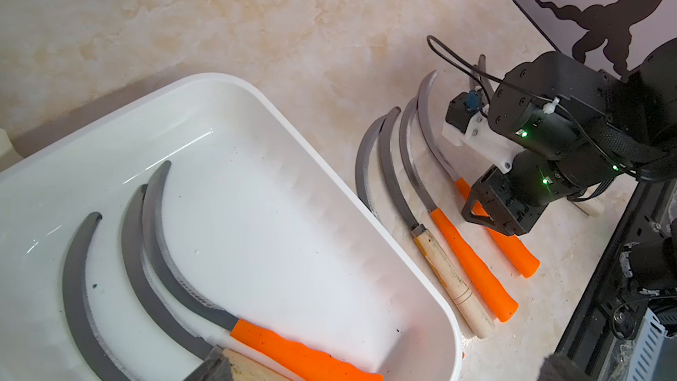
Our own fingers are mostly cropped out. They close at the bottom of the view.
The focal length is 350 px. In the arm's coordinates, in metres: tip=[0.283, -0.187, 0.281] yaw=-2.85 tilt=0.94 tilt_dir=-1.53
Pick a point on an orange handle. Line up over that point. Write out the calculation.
Orange handle: pixel (305, 362)
Where the gripper would land: (290, 359)
Error right in the picture ≈ 0.013 m
Error up in the picture ≈ -0.002 m
Picture right, in the arm's axes = (cos(yaw), sin(yaw)) = (cos(-2.85), sin(-2.85)) = (-0.958, -0.287)
Picture up, in the arm's axes = (-sin(yaw), cos(yaw)) = (0.287, -0.958)
Move = error right * picture right + error up * picture up = 0.013 * (-0.958, -0.287) + (-0.002) * (0.287, -0.958) = (-0.013, -0.002) m
New position = tip + move = (0.283, -0.187) + (-0.013, -0.002) = (0.270, -0.189) m
Length of the move = sqrt((-0.013)^2 + (-0.002)^2) = 0.013 m
Lined up already (within 0.02 m)? 0.013 < 0.02, so yes
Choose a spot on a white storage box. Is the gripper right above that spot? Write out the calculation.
White storage box: pixel (440, 330)
Where the gripper would land: (290, 359)
Error right in the picture ≈ 0.133 m
Error up in the picture ≈ 0.024 m
Picture right, in the arm's axes = (cos(yaw), sin(yaw)) = (cos(-2.85), sin(-2.85)) = (-0.958, -0.287)
Picture up, in the arm's axes = (-sin(yaw), cos(yaw)) = (0.287, -0.958)
Move = error right * picture right + error up * picture up = 0.133 * (-0.958, -0.287) + 0.024 * (0.287, -0.958) = (-0.121, -0.061) m
New position = tip + move = (0.283, -0.187) + (-0.121, -0.061) = (0.162, -0.248) m
Length of the move = sqrt((-0.121)^2 + (-0.061)^2) = 0.136 m
Lined up (within 0.02 m)? 0.136 >= 0.02, so no
